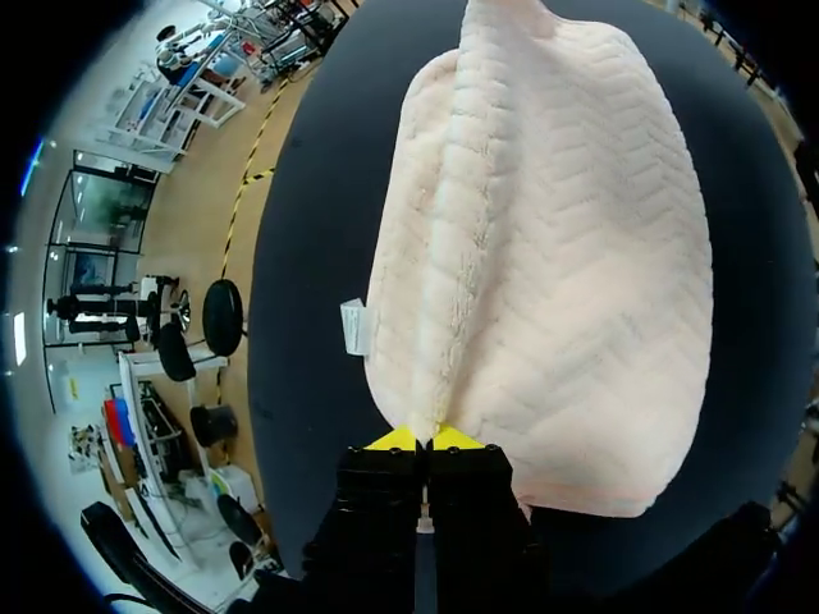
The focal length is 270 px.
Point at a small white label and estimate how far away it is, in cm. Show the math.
Location: (355, 328)
Edge pixels: (352, 300), (359, 356)
Apparent size = sqrt((359 - 352)^2 + (356 - 300)^2) = 56 px
Physical size ≈ 3.8 cm
Depth = focal length * physical size / apparent size = 270 * 3.8 / 56 = 18.3 cm
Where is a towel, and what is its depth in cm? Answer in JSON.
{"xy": [552, 269], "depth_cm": 11.8}
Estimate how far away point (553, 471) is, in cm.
11.3
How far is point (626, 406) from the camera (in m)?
0.099
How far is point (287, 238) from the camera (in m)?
0.212
